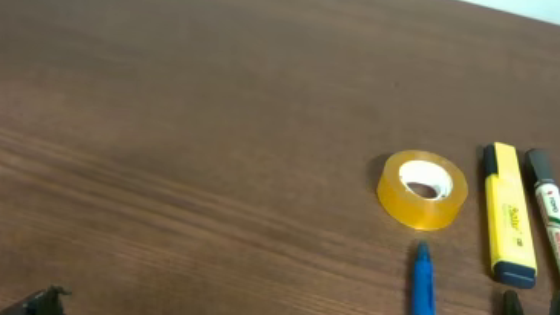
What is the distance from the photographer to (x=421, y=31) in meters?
0.502

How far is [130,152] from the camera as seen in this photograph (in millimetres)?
328

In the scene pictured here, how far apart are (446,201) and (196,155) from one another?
0.536 feet

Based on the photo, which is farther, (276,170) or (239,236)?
(276,170)

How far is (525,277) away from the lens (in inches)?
10.84

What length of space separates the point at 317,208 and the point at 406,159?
69 millimetres

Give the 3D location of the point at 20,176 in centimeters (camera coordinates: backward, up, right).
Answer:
(-30.4, -1.1, -15.3)

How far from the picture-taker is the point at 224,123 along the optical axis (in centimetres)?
36.0

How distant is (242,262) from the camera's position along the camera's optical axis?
0.911 ft

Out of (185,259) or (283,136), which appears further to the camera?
(283,136)

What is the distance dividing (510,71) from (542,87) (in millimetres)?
34

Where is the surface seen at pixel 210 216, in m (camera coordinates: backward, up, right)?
(-0.298, -0.034, -0.040)

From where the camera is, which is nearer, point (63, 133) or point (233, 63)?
point (63, 133)

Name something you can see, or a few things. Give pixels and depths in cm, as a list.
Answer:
- blue pen (423,297): 26.2 cm
- yellow tape roll (424,193): 32.9 cm
- yellow highlighter (508,216): 30.6 cm

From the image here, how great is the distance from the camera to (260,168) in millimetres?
331

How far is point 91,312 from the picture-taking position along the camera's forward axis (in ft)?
0.815

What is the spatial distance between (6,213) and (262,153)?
0.154 metres

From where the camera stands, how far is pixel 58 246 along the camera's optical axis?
27.3 cm
